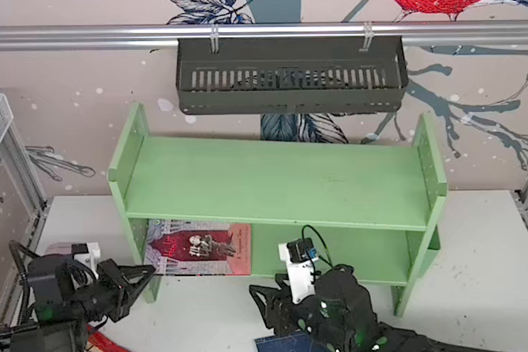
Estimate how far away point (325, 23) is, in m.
0.961
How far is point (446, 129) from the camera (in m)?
1.140
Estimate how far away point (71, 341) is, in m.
0.714
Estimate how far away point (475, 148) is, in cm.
117.3
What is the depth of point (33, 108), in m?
1.079
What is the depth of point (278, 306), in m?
0.749
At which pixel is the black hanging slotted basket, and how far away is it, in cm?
(215, 74), 95.3 cm
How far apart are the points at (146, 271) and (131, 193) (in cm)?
14.7
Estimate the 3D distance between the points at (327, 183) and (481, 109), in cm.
45.6
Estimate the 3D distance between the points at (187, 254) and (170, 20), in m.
0.434
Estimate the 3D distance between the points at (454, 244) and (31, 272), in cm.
85.2
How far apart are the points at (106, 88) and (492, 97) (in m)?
0.796
